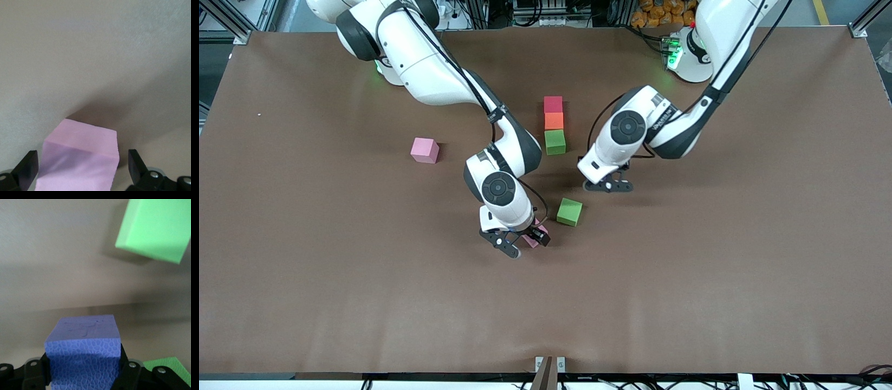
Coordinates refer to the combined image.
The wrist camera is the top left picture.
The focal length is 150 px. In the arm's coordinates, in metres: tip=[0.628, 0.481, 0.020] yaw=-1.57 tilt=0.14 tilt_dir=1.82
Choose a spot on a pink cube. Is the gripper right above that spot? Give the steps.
Pink cube: pixel (81, 155)
Where the gripper would land: (83, 152)
Error right in the image: about 0.006 m
Error up in the image: about 0.017 m
Image right, in the arm's axes = (cos(yaw), sin(yaw)) = (cos(-1.57), sin(-1.57)) = (0.001, -1.000)
Image up, in the arm's axes = (-sin(yaw), cos(yaw)) = (1.000, 0.001)
Move = error right * image right + error up * image up = 0.006 * (0.001, -1.000) + 0.017 * (1.000, 0.001) = (0.017, -0.006) m
Target = tip + move = (0.628, 0.481) + (0.017, -0.006) = (0.645, 0.475) m
Distance to move = sqrt(0.017^2 + (-0.006)^2) = 0.018 m
Lined up (within 0.02 m)? 0.018 < 0.02, so yes
